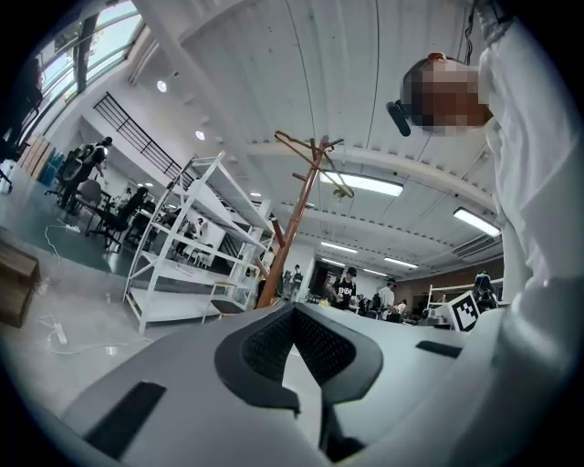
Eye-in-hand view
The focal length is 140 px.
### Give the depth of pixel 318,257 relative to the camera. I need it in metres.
The camera is 5.762 metres from pixel 318,257.

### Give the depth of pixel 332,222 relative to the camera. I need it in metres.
The camera is 3.745 metres from pixel 332,222.

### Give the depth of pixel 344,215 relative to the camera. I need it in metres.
The camera is 3.390 metres from pixel 344,215.

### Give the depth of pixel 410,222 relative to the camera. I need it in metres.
The camera is 2.539 metres from pixel 410,222.

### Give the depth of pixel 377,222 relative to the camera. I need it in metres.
The camera is 3.067 metres from pixel 377,222.

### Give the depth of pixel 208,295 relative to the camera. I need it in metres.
The camera is 2.282 metres from pixel 208,295.

